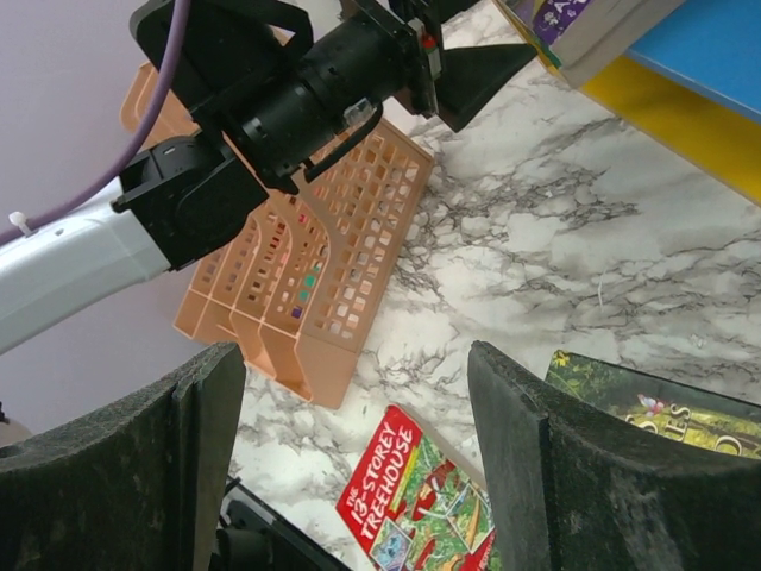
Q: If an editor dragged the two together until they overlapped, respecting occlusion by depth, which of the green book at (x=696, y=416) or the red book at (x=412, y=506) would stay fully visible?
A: the green book
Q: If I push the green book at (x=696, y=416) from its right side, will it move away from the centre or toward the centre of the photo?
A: toward the centre
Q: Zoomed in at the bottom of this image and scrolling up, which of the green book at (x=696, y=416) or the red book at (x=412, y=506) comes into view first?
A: the red book
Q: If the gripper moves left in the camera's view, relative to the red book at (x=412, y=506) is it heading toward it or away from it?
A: away from it
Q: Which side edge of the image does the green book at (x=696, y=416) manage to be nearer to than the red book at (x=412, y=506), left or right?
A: right
